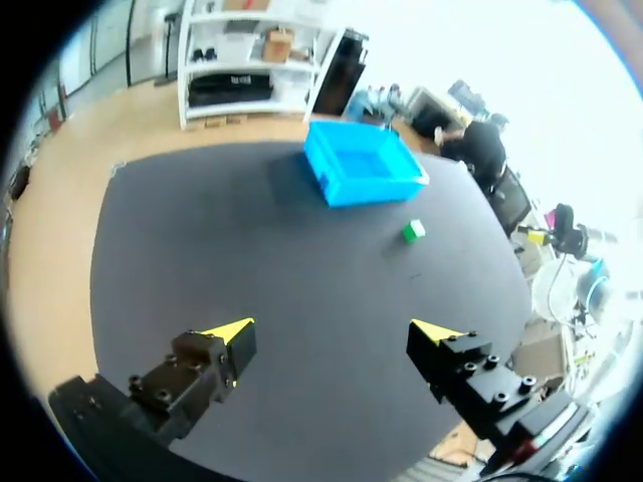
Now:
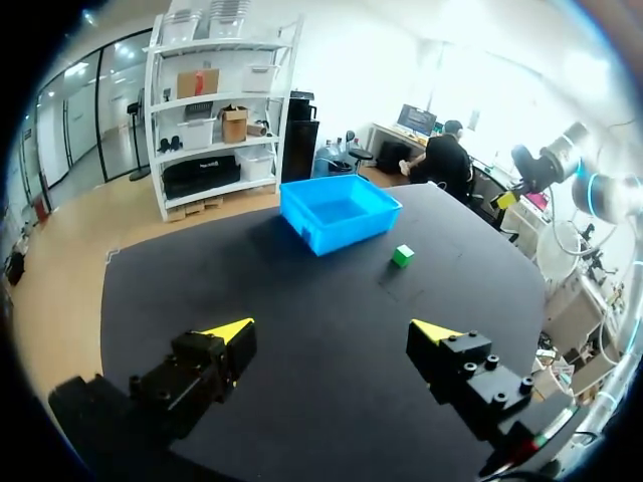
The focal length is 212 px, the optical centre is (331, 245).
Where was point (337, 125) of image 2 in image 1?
[384, 74]
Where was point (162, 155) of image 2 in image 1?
[193, 64]
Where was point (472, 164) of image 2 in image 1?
[506, 162]
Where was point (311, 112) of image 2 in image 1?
[361, 54]
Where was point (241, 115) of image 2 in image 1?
[287, 39]
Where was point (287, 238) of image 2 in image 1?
[304, 179]
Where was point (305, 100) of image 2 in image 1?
[359, 41]
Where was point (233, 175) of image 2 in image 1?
[264, 92]
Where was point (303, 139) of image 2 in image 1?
[346, 77]
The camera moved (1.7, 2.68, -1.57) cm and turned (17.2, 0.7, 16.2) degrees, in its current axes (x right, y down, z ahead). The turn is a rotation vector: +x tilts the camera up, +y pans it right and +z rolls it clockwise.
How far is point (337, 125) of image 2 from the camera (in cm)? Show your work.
In image 1: (384, 74)
Lens distortion: too large to triangulate
Depth by eye ≈ 225.4 cm
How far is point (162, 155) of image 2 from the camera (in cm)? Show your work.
In image 1: (193, 64)
Lens distortion: too large to triangulate
Depth by eye ≈ 109.1 cm
